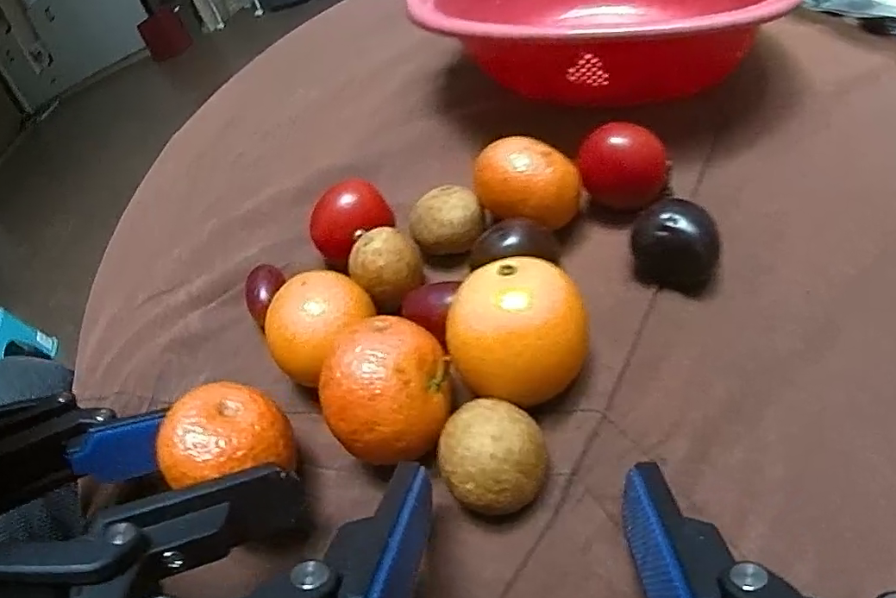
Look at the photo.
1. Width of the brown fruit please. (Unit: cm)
The true width of the brown fruit is 2.6 centimeters.
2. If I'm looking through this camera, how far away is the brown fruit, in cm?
The brown fruit appears at a camera distance of 11.8 centimeters.
